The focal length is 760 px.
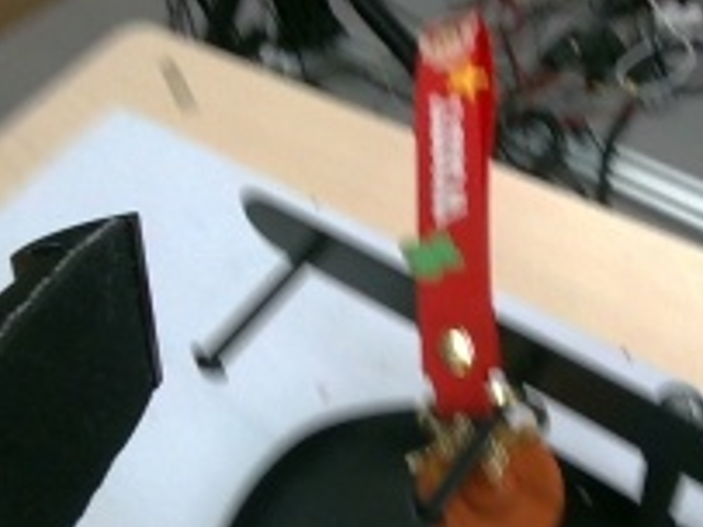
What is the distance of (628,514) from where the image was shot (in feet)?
0.969

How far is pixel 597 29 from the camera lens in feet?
4.473

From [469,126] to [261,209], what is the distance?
0.199 feet

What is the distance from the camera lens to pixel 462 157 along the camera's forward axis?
178 mm

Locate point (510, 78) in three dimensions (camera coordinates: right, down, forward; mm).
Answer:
(300, -348, 1372)

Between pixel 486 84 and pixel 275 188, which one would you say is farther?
pixel 275 188

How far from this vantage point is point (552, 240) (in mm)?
412

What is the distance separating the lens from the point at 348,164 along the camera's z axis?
474 millimetres

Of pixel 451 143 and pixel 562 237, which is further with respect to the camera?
pixel 562 237

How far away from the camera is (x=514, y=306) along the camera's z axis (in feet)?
1.252

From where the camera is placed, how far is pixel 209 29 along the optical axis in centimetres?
127.2

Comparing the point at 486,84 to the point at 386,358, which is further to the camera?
the point at 386,358

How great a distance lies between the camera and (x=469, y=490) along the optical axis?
0.699ft

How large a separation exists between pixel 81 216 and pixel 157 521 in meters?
0.210

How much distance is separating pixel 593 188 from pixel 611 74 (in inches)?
10.47

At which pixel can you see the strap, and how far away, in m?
(451,195), 0.174 m

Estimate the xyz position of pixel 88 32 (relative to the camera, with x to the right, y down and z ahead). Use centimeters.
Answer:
(-57.5, -51.0, 169.0)

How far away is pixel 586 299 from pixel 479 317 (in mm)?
243
